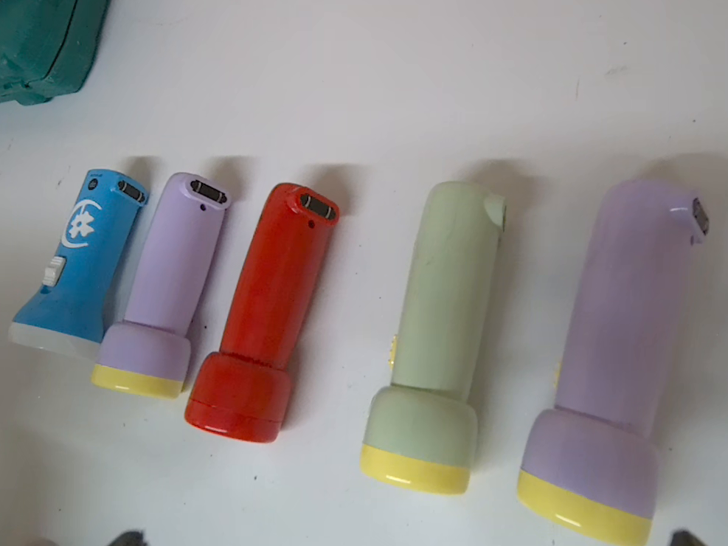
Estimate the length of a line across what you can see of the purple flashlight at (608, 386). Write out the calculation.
Physical span ≈ 12.2 cm
Opposite edges: (578, 531), (652, 180)
Span in the image = sqrt((652 - 578)^2 + (531 - 180)^2) = 359 px
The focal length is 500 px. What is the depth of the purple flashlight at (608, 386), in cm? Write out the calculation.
Distance = focal length * physical span / span in the image = 500 * 12.2 / 359 = 17.0 cm
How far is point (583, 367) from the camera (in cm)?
18.5
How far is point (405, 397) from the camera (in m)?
0.203
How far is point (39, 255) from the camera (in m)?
0.383
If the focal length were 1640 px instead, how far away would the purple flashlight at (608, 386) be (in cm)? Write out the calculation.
Distance = focal length * physical span / span in the image = 1640 * 12.2 / 359 = 55.7 cm
